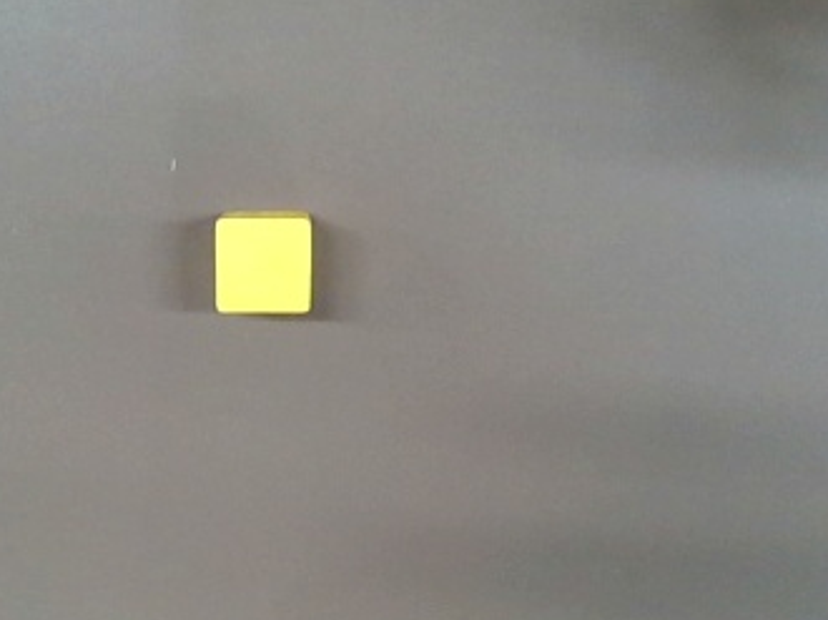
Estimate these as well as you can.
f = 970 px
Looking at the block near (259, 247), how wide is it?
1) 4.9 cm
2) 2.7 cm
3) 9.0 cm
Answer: 1) 4.9 cm
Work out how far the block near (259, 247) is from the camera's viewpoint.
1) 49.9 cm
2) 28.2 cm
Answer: 1) 49.9 cm
